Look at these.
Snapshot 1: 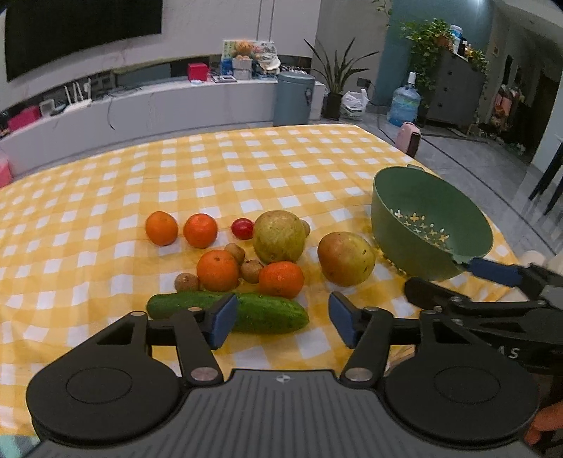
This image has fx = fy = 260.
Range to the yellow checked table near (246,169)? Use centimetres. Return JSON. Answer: {"value_cm": 47.5}
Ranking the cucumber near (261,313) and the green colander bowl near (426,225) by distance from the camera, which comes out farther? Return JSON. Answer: {"value": "green colander bowl"}
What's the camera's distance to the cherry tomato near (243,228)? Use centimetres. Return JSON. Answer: {"value_cm": 33.6}
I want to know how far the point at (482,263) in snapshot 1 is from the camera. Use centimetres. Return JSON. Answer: {"value_cm": 18.9}
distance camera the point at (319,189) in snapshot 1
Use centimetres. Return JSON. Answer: {"value_cm": 45.1}
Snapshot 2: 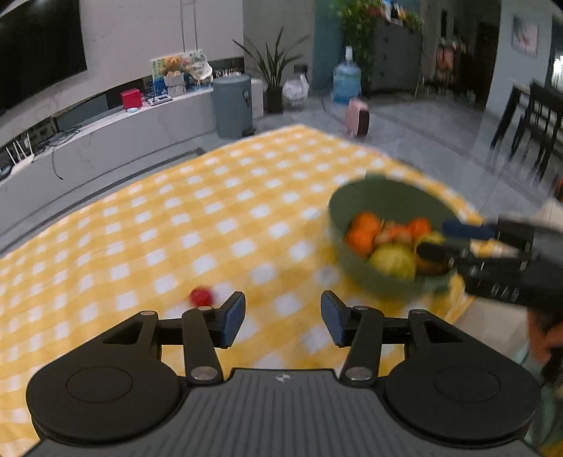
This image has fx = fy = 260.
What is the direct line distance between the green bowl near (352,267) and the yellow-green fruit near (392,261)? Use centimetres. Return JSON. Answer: {"value_cm": 4.8}
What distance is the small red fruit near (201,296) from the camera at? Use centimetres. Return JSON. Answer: {"value_cm": 29.8}
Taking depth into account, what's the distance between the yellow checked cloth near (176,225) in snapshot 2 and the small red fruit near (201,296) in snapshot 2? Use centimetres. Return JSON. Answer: {"value_cm": 16.9}
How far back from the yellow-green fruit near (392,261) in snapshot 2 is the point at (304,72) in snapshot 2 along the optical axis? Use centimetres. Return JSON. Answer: {"value_cm": 189.6}
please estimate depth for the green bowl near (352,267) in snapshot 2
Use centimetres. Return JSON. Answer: {"value_cm": 28.7}
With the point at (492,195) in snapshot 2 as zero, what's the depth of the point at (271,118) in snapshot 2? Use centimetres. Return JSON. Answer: {"value_cm": 69.5}
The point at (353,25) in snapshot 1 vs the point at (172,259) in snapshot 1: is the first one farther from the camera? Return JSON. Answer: {"value": true}
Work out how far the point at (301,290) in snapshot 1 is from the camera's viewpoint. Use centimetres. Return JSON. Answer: {"value_cm": 29.4}
